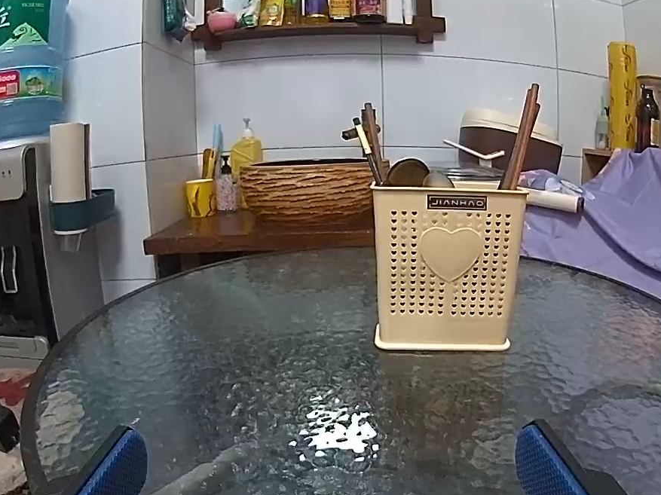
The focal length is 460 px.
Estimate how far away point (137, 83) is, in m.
0.96
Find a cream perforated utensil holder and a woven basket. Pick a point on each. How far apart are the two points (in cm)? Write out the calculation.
Cream perforated utensil holder: at (448, 247), depth ≈ 40.3 cm
Woven basket: at (331, 189), depth ≈ 101.9 cm
Difference in the image plane ≈ 21.9 cm
Depth difference = 101.9 - 40.3 = 61.6 cm
Distance = √(difference in the image plane² + depth difference²) = √(21.9² + 61.6²) = 65.4 cm
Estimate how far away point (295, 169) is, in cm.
99.9
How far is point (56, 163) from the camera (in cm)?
81.0
